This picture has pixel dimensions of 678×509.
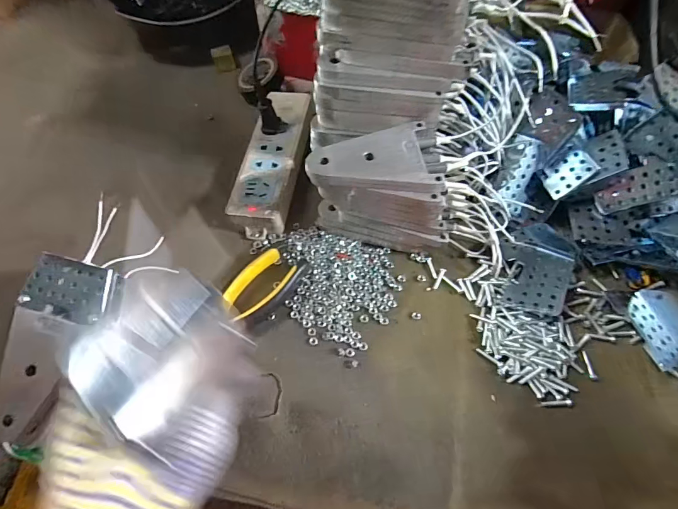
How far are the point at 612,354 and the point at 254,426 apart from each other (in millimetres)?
301

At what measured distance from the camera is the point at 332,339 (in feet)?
1.02

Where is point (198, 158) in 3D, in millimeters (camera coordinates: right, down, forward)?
(-164, -113, 420)

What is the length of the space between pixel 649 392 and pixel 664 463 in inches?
2.01

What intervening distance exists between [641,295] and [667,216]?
0.07 m

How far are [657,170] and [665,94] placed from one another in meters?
0.08

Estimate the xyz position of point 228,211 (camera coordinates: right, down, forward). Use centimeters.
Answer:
(-10.7, -4.2, 34.5)

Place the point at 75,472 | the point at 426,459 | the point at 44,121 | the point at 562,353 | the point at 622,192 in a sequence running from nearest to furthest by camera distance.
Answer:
the point at 75,472 < the point at 426,459 < the point at 562,353 < the point at 622,192 < the point at 44,121

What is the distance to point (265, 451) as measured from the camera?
271 millimetres

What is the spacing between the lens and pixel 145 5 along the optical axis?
483 mm

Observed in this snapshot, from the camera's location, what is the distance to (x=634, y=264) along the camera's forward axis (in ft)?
1.08

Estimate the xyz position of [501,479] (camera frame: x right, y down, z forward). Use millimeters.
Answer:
(118, 163, 260)

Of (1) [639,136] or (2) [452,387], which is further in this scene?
(1) [639,136]

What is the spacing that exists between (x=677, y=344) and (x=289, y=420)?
1.063 feet

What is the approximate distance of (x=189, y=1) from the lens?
19.72 inches

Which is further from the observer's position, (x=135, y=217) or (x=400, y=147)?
(x=135, y=217)

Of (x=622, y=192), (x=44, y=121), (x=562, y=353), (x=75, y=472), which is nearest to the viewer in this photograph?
(x=75, y=472)

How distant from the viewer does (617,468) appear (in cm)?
26.5

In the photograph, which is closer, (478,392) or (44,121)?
(478,392)

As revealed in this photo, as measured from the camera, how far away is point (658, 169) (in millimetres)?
323

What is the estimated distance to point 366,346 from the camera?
307mm

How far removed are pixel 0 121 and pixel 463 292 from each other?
0.56 m

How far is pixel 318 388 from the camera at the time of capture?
29.2 centimetres
